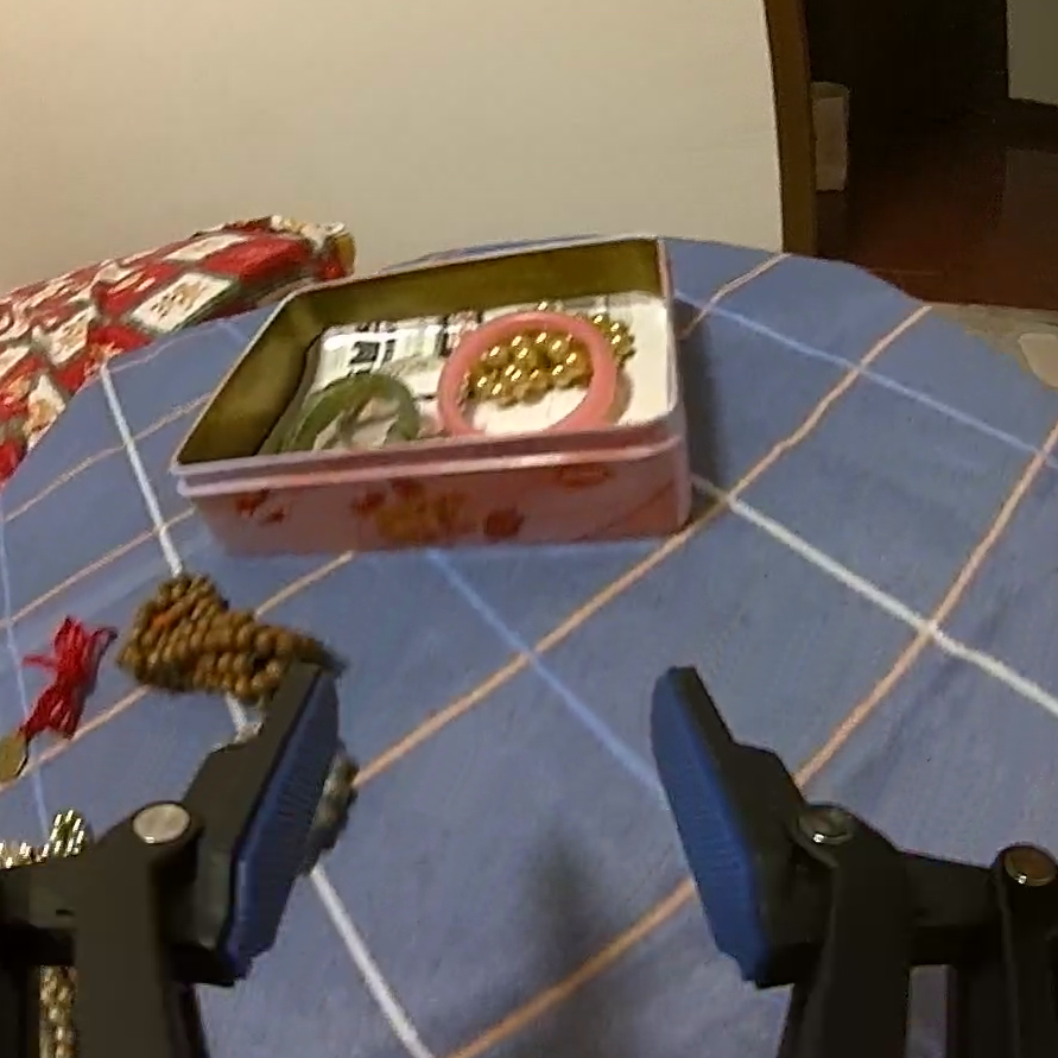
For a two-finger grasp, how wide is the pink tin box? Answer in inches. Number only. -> 8.2
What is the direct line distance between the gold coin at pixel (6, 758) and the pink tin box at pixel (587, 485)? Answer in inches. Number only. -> 10.0
